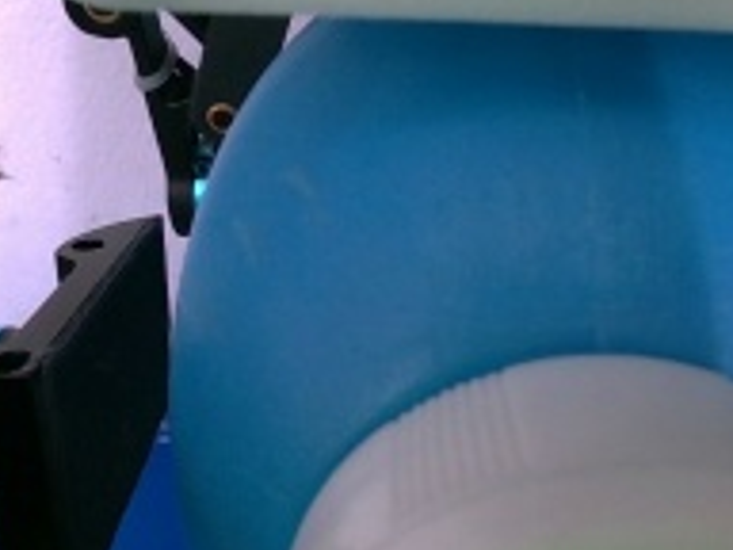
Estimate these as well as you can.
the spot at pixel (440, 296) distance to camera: 71mm
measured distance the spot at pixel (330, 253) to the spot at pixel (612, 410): 27mm
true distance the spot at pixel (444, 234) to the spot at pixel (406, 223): 3mm
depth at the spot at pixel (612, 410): 64mm
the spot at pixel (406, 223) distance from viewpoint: 72mm
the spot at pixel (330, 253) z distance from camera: 74mm
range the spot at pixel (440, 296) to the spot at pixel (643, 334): 18mm
